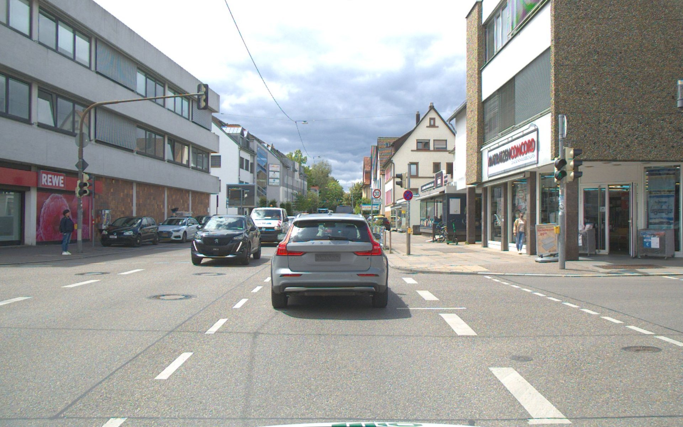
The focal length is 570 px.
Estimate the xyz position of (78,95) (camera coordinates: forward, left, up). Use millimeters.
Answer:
(28785, 13488, 5454)

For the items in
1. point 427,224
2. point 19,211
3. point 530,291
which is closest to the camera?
point 530,291

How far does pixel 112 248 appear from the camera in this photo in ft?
88.1

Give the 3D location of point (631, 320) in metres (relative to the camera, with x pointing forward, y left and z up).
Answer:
(7.76, -3.84, -1.42)

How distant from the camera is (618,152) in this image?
16781 mm

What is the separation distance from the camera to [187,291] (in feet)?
36.5

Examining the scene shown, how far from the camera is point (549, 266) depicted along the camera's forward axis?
50.7ft

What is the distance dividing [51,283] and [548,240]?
44.9 ft

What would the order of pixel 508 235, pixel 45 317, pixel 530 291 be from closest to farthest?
1. pixel 45 317
2. pixel 530 291
3. pixel 508 235

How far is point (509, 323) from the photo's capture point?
306 inches

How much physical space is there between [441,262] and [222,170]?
6495 centimetres

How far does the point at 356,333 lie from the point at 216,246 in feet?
37.6

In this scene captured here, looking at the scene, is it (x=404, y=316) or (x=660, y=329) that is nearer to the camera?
(x=660, y=329)

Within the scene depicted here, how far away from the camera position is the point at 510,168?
869 inches

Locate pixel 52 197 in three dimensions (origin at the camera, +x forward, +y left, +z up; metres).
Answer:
(27.78, 14.25, 0.58)

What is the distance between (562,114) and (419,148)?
169 feet

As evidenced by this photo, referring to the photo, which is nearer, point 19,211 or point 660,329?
point 660,329

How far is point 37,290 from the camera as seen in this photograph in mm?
11348

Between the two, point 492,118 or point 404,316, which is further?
point 492,118

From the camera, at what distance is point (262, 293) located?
10889mm

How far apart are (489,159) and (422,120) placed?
42.3 m

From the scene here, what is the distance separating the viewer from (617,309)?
8.74m

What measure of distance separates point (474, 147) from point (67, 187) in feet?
65.4
